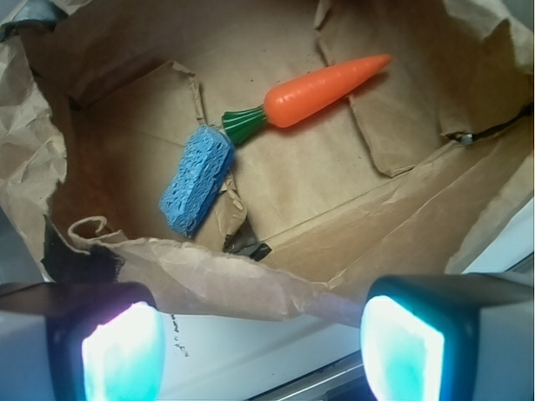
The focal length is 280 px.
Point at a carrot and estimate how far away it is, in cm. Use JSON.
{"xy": [302, 96], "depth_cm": 18.3}
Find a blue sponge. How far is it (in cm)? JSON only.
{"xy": [186, 200], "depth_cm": 17.3}
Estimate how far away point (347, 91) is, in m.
0.188
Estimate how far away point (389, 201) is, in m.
0.185
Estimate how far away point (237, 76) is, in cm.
20.8
